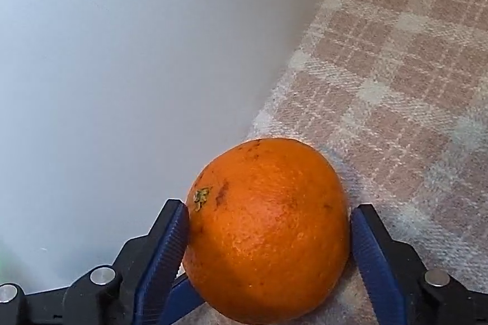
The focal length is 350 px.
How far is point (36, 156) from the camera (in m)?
0.145
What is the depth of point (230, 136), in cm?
19.8
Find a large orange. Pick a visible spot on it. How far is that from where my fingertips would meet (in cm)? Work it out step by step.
Where the fingertips would meet: at (268, 216), depth: about 12.9 cm
Large orange: at (264, 257), depth: about 9.6 cm
Forward = object depth - fingertip depth = 9.6 - 12.9 = -3.3 cm
Right of the fingertips: about -0.1 cm
Down from the fingertips: about 0.3 cm
Total distance = sqrt(forward^2 + right^2 + down^2) = sqrt((-3.3)^2 + (-0.1)^2 + 0.3^2) = 3.3 cm
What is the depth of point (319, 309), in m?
0.118
